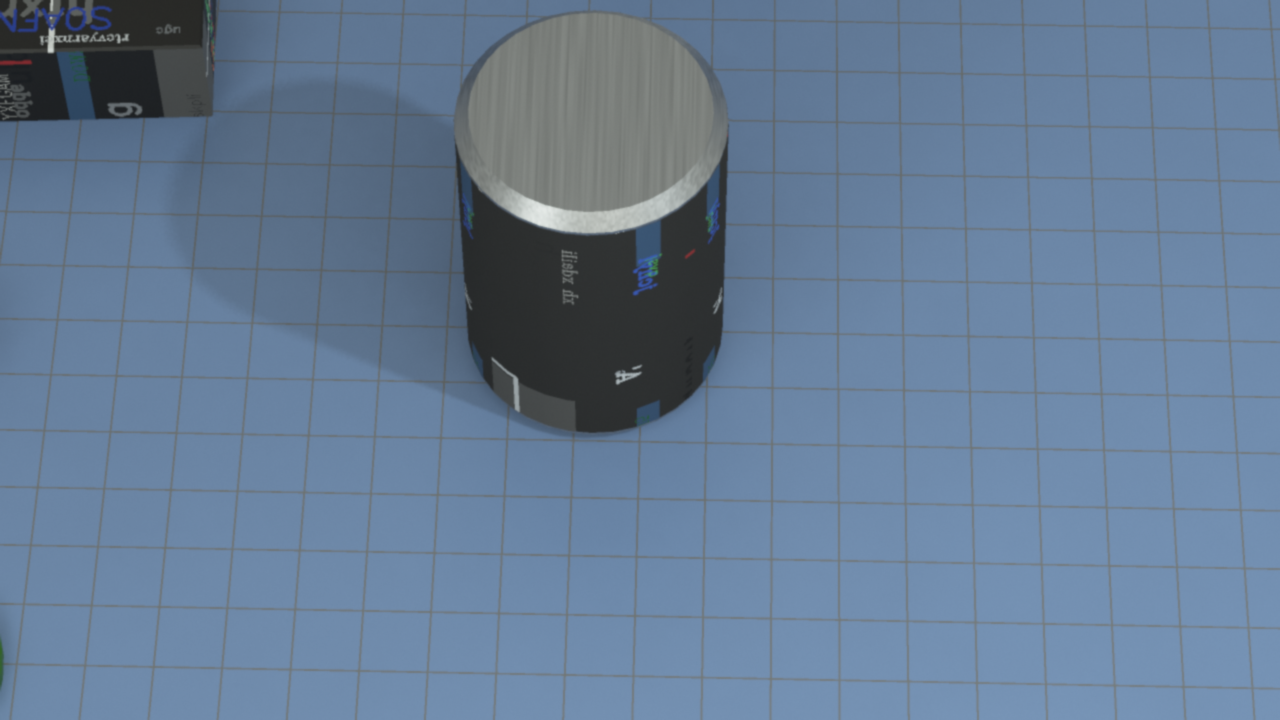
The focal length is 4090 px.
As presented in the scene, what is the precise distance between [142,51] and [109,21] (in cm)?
1.4

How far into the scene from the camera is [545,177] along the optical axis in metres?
1.086

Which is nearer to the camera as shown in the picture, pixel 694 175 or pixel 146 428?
pixel 694 175

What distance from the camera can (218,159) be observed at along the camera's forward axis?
4.016ft

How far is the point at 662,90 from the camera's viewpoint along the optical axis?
1101 mm

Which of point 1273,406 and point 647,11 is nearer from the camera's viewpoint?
point 1273,406

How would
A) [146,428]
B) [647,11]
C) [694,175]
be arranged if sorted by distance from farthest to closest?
1. [647,11]
2. [146,428]
3. [694,175]

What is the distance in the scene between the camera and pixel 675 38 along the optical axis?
3.648 ft

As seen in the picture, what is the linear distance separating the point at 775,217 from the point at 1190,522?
6.14 inches

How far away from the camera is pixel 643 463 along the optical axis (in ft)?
3.828

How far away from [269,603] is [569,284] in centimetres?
12.9

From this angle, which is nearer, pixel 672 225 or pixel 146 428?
pixel 672 225

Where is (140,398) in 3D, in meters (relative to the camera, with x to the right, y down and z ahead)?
(-0.144, 0.011, 1.179)

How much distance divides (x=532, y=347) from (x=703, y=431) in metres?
0.065

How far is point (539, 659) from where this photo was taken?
113.3cm

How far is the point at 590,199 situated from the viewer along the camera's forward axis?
108.2cm

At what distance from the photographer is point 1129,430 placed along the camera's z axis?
117.3 cm

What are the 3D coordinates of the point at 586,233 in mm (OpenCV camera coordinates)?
(-14, -33, 1081)

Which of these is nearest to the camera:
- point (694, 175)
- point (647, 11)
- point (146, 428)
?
point (694, 175)

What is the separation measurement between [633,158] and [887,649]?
158mm

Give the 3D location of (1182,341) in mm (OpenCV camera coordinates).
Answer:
(158, -5, 1189)

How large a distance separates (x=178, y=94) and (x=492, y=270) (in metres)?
0.153

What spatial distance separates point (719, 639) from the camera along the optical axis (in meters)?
1.136
